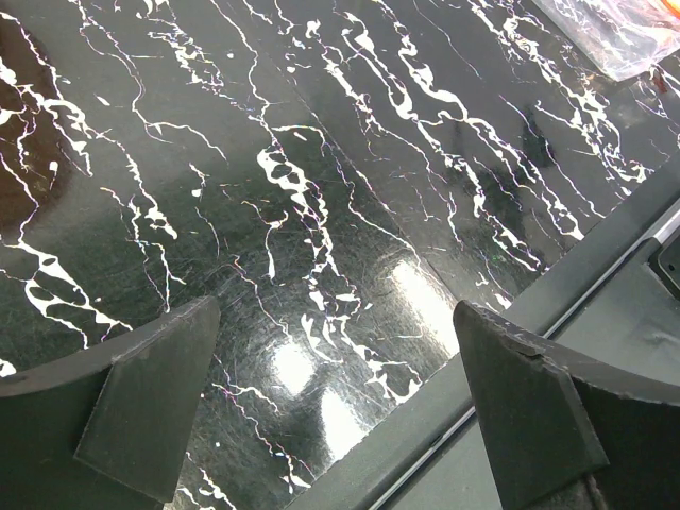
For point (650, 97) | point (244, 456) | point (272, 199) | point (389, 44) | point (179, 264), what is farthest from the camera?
point (650, 97)

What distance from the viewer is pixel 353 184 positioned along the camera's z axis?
318mm

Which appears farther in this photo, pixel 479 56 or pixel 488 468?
pixel 479 56

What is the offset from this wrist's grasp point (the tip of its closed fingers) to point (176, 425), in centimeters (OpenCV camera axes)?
(-4.4, 2.7, -3.4)

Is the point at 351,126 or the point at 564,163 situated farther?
the point at 564,163

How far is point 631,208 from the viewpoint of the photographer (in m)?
0.386

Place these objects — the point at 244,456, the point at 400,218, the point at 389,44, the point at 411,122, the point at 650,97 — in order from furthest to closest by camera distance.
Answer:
the point at 650,97 > the point at 389,44 > the point at 411,122 > the point at 400,218 > the point at 244,456

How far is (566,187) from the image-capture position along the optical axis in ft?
1.222

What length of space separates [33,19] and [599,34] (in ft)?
1.795

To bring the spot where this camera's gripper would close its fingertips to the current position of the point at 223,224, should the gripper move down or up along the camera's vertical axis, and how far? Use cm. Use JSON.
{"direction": "up", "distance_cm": 4.3}

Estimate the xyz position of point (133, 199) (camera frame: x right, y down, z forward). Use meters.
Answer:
(-0.138, -0.040, 0.272)

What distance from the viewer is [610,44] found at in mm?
462

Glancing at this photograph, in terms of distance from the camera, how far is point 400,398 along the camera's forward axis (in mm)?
272

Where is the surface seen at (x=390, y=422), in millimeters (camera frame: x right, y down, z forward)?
(31, 105, 265)

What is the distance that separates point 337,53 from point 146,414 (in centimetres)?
34.1

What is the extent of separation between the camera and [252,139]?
30.9 cm

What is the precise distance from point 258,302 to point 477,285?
0.538 ft

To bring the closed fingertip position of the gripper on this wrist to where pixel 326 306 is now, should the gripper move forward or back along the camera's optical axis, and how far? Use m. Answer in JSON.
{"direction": "forward", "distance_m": 0.131}

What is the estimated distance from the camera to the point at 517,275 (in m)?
0.327

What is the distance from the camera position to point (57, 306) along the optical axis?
9.47 inches

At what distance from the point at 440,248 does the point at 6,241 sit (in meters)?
0.286

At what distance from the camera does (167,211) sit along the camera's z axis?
0.275 meters

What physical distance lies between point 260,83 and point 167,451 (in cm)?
29.1

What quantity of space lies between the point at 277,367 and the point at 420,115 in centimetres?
24.1

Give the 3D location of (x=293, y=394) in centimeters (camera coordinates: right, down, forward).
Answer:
(-3.0, 8.4, 25.7)

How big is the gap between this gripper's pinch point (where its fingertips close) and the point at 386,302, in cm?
14.7

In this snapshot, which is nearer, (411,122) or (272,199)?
(272,199)
